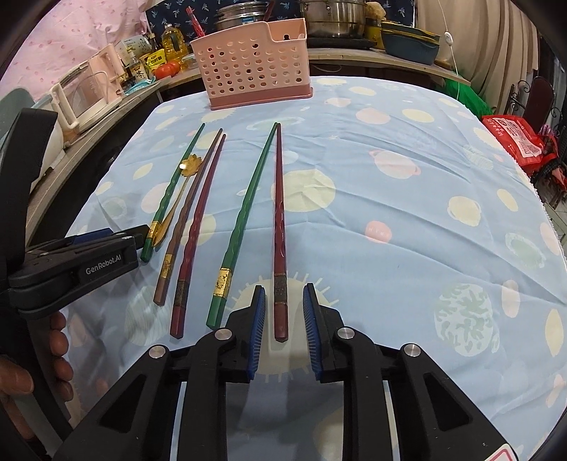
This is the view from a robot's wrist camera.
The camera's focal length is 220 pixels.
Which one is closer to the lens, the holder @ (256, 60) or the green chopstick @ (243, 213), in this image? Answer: The green chopstick.
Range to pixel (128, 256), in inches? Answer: Approx. 4.8 in.
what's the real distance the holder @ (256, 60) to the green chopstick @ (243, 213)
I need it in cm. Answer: Approx. 27.4 cm.
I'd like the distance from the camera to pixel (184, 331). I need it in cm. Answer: Approx. 12.3 cm.
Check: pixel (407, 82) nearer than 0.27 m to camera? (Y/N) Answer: N.
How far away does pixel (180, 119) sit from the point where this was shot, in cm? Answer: Approx. 34.6 cm.
